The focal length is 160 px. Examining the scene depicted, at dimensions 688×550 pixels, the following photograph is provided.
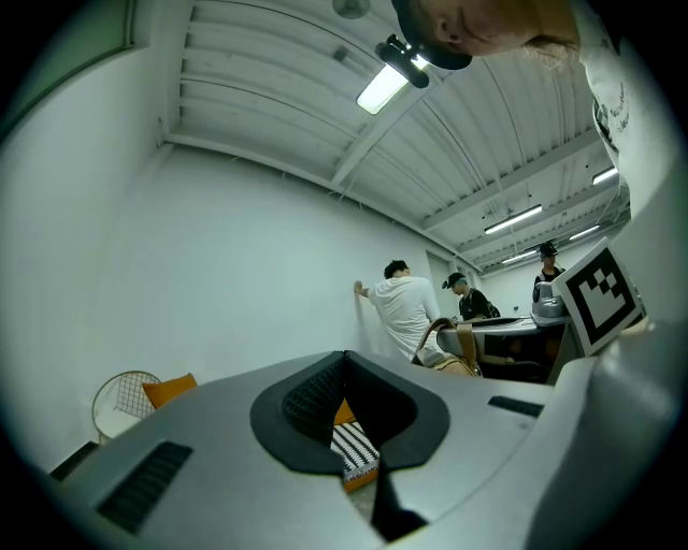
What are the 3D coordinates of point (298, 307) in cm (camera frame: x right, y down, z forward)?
(-40.5, 30.5, 140.5)

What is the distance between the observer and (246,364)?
1036 millimetres

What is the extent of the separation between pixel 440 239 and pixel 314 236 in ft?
9.417

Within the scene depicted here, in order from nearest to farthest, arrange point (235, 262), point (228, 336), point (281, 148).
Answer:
point (228, 336) → point (235, 262) → point (281, 148)

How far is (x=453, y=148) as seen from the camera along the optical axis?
1419mm

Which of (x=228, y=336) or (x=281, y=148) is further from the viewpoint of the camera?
(x=281, y=148)

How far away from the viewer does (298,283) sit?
4.828ft

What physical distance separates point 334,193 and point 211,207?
4.895ft

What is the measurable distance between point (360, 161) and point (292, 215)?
3.404ft

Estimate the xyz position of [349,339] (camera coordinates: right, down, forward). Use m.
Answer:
(0.064, 0.678, 1.585)

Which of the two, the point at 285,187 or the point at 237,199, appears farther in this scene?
the point at 285,187

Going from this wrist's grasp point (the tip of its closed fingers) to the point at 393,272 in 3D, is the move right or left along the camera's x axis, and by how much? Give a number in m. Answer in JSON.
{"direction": "right", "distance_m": 0.362}

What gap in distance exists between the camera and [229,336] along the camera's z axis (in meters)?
1.034

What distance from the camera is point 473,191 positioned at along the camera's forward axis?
2.017m

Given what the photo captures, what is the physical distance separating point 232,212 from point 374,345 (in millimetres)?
2005

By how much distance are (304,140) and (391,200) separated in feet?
5.014

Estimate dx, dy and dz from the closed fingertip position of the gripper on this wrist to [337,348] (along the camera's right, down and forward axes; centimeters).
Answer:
(-7.2, 67.1, 137.2)

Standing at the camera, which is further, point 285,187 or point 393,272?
point 285,187

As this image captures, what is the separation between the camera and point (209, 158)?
48.77 inches

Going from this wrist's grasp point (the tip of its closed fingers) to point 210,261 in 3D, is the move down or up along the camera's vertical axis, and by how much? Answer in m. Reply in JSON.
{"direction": "up", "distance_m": 0.152}

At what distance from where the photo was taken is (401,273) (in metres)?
1.137

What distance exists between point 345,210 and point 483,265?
4957 millimetres

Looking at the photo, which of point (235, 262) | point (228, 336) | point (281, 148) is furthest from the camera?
point (281, 148)

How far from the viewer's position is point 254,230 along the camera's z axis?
137.0 centimetres

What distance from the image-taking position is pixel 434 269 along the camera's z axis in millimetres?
3128

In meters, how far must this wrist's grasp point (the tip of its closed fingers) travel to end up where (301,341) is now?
1.385

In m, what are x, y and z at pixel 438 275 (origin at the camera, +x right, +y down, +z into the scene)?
(1.987, 0.038, 3.138)
